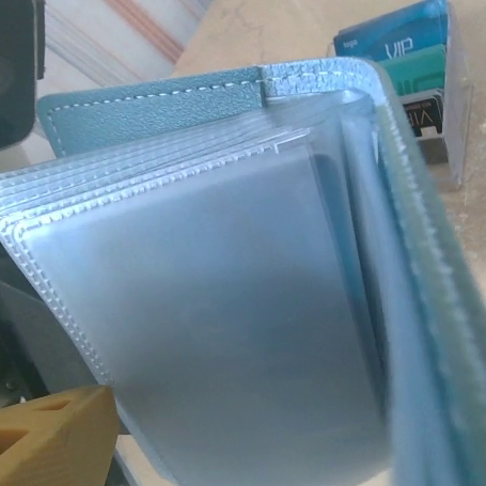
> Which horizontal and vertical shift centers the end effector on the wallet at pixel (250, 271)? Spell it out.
left: one centimetre / up: three centimetres
